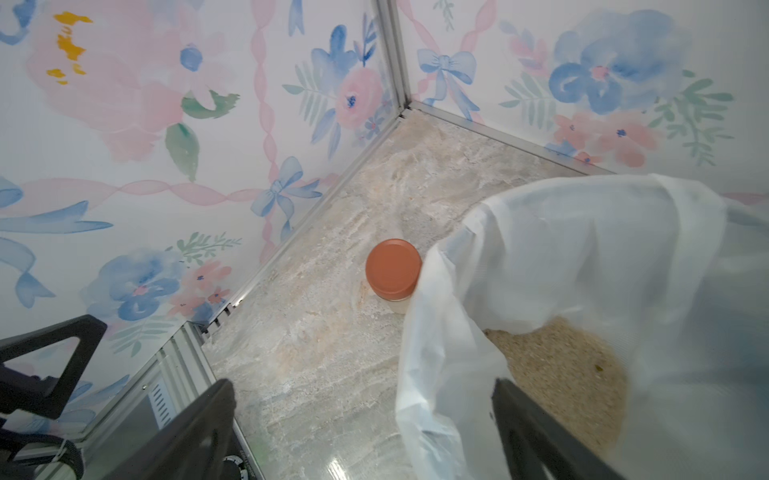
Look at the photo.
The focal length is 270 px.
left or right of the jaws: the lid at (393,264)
Right.
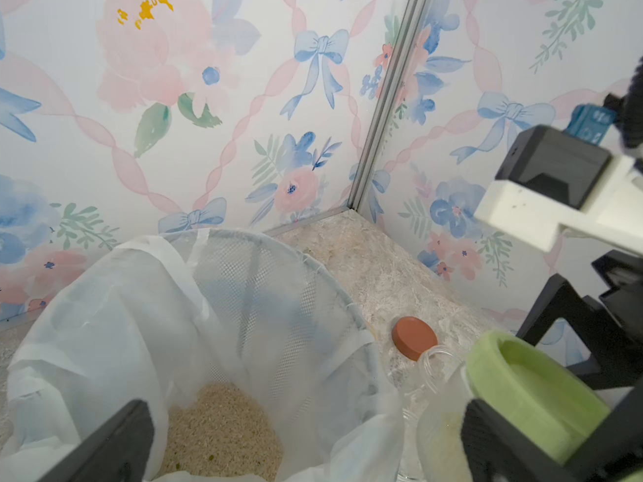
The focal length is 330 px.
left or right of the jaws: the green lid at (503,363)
Right.
